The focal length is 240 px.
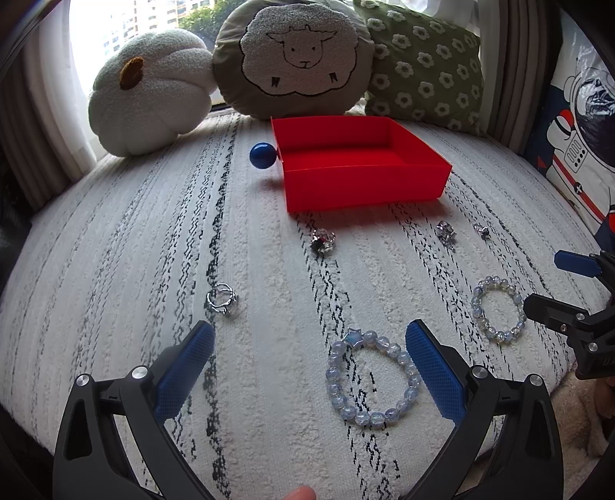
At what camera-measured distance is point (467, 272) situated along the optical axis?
19.5 cm

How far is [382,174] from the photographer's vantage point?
225 mm

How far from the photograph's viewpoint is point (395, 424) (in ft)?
0.39

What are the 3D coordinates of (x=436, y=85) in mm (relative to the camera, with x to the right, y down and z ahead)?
(325, -425, 409)

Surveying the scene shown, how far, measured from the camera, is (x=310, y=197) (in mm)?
234

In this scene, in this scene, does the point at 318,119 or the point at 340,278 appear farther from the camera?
the point at 318,119

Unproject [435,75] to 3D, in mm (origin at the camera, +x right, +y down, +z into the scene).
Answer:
(320, -447, 394)

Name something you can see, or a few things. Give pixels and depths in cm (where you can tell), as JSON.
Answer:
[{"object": "red open box", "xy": [361, 181], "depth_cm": 22.9}, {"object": "astronaut-print cushion", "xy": [580, 146]}, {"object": "green flowered pillow", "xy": [423, 69], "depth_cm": 39.1}, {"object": "star charm", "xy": [353, 338], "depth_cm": 15.6}, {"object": "blue ball", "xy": [262, 155], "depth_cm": 26.6}, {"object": "white pumpkin pillow", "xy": [150, 92], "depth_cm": 31.0}]

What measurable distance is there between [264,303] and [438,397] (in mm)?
143

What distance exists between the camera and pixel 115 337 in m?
0.15

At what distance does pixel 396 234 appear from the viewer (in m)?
0.23

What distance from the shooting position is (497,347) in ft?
0.47

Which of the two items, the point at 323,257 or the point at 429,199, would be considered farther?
the point at 429,199

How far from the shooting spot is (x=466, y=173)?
0.33 m

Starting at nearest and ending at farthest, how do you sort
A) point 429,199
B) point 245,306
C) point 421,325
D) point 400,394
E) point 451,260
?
point 421,325
point 400,394
point 245,306
point 451,260
point 429,199

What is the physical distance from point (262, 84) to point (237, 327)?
0.46 m

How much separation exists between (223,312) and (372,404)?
0.423 feet

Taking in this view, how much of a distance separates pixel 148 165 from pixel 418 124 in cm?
63.4
